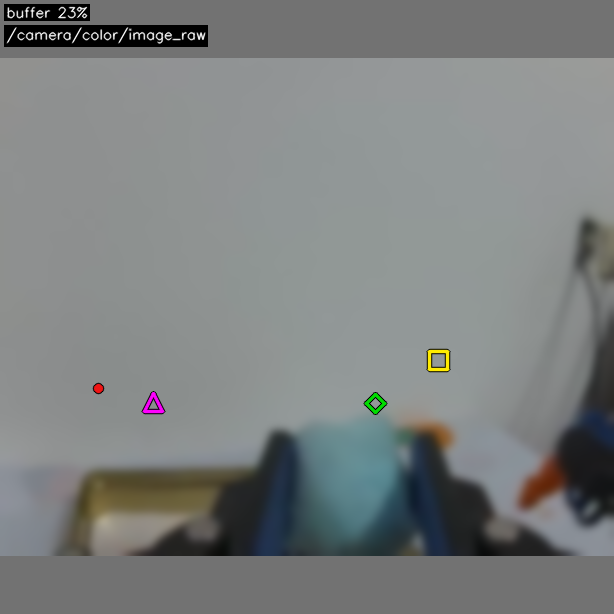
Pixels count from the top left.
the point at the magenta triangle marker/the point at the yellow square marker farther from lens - The point at the yellow square marker.
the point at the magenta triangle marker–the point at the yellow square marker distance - 309 millimetres.
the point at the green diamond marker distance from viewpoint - 465 millimetres.
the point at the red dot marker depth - 328 millimetres.
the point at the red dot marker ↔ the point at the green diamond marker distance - 278 millimetres.
